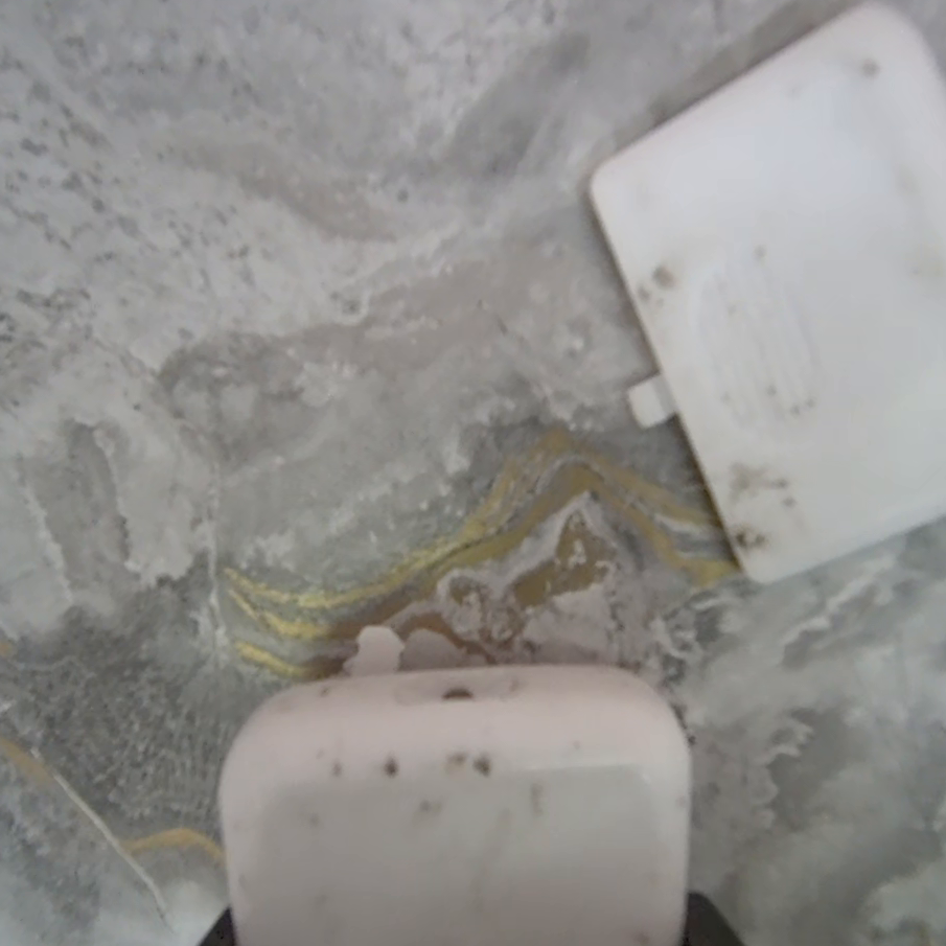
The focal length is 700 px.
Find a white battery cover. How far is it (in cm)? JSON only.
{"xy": [815, 293], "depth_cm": 7.4}
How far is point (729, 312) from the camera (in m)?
0.076
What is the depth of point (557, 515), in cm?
8.7
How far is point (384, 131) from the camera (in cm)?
8.0
